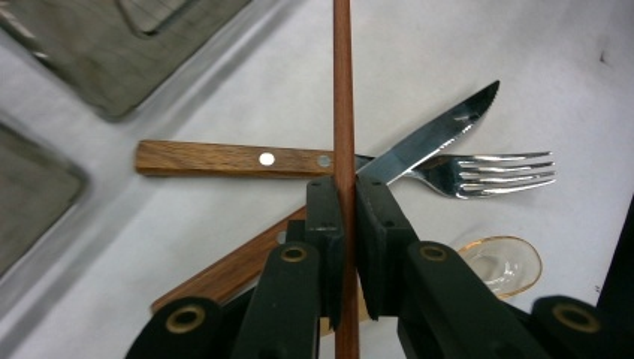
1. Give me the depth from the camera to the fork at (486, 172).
17.3 centimetres
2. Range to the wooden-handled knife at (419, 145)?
16.5 centimetres
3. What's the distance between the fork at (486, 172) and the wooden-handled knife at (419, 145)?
4.2 centimetres
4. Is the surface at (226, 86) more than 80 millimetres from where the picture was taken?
Yep
